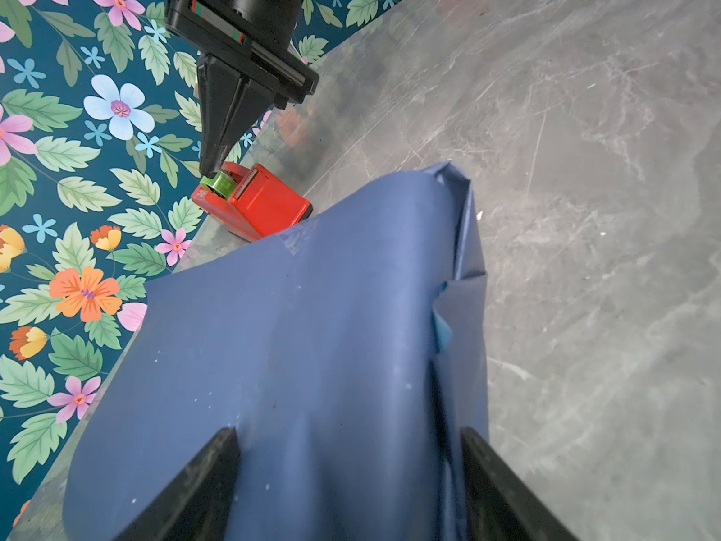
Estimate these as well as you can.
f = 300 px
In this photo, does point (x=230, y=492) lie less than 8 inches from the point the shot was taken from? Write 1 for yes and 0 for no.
1
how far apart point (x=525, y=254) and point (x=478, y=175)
About 3 inches
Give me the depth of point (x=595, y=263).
About 5 inches
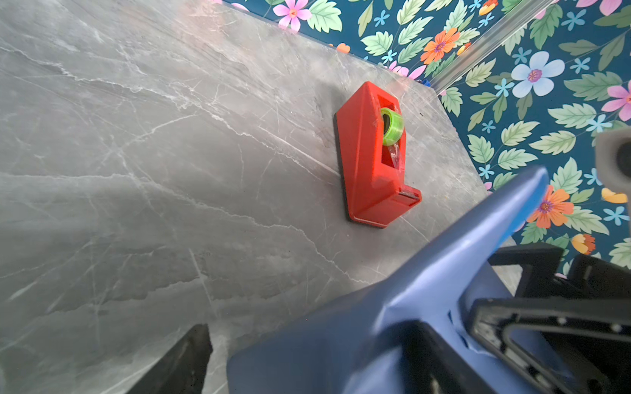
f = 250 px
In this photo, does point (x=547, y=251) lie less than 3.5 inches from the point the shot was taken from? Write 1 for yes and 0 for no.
0
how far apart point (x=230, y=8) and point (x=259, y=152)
About 8 inches
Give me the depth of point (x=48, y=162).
About 6 inches
